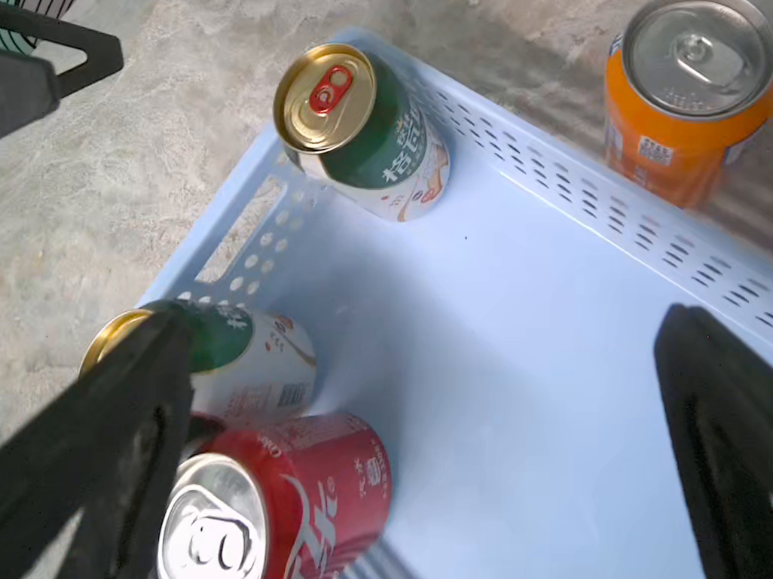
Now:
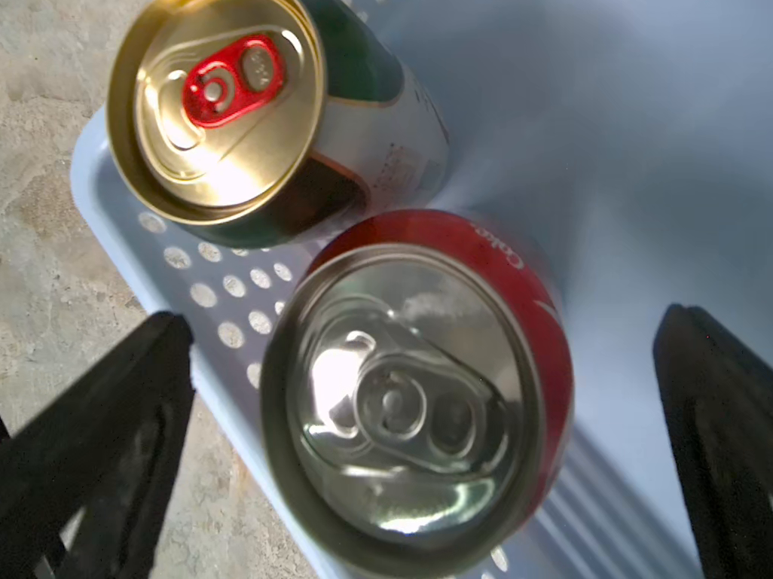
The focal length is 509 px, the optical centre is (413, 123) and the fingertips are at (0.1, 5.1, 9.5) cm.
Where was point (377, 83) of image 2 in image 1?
[218, 356]
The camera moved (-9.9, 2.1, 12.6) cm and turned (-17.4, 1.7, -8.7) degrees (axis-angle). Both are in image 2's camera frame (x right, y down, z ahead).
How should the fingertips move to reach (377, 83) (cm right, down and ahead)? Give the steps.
Match in image 1: (218, 356)
Lens distortion: small
With the camera's turn undone = (218, 356) rotated by (17.4, -1.7, 8.7) degrees = (196, 159)
Parallax in x = 196 - 377 = -181 px
Pixels from centre = 196 - 413 = -217 px
Depth = (focal length * move right - pixels from centre * move ahead) / parallax = (509 * (-9.9) - (-217) * 12.6) / (-181) = (-5039.1 - (-2734.2)) / (-181) = -2304.9 / (-181) = 12.7 cm
Right of the camera = (x - centre x) * depth / focal length = (377 - 413) * 12.7 / 509 = -0.9 cm
Down from the camera = (y - centre y) * depth / focal length = (83 - 123) * 12.7 / 509 = -1.0 cm
Offset = (right, down, depth) - fingertips = (-0.9, -1.0, 12.7) - (0.1, 5.1, 9.5) = (-1.0, -6.1, 3.2) cm
Is that point where the fingertips would close? no
